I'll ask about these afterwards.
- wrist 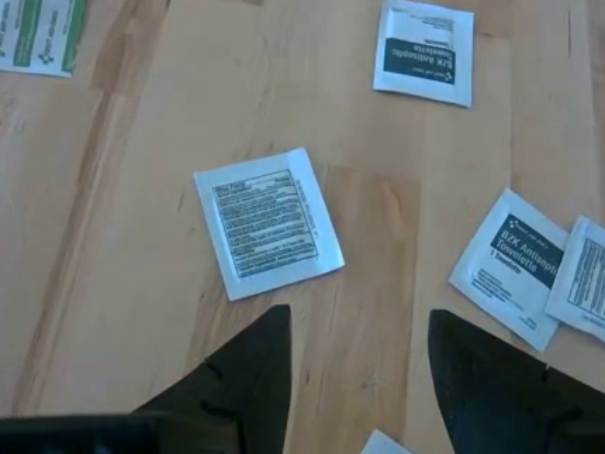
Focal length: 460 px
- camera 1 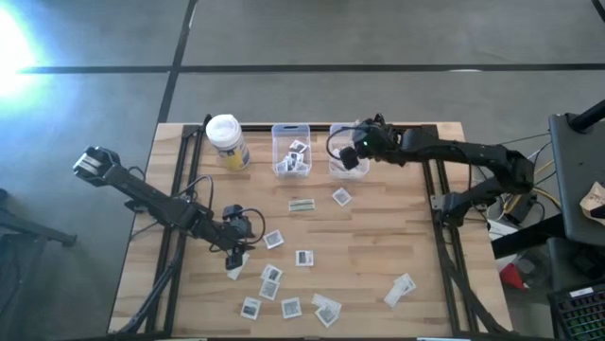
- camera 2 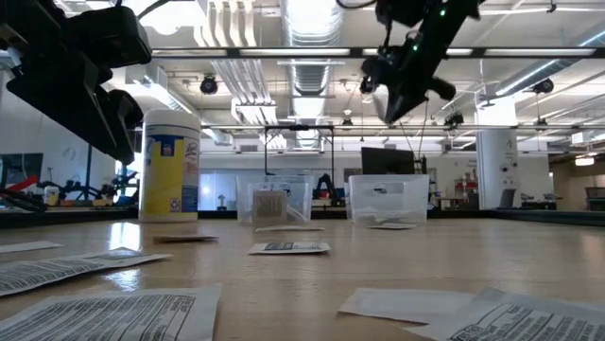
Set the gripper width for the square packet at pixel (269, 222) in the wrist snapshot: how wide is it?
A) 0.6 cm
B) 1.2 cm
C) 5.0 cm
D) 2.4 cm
C
